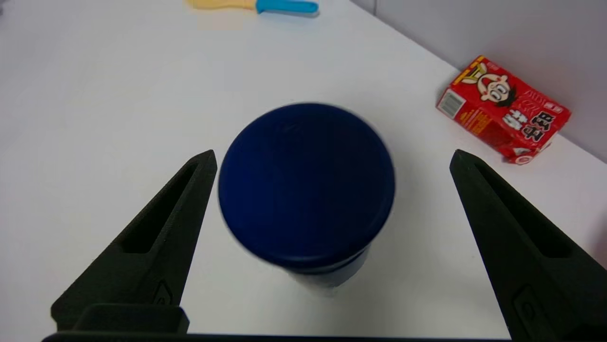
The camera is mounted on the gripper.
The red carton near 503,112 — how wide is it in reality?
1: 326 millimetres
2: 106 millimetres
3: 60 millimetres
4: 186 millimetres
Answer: 3: 60 millimetres
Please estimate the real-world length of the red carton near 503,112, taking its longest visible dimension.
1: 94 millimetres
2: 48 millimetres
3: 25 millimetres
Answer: 1: 94 millimetres
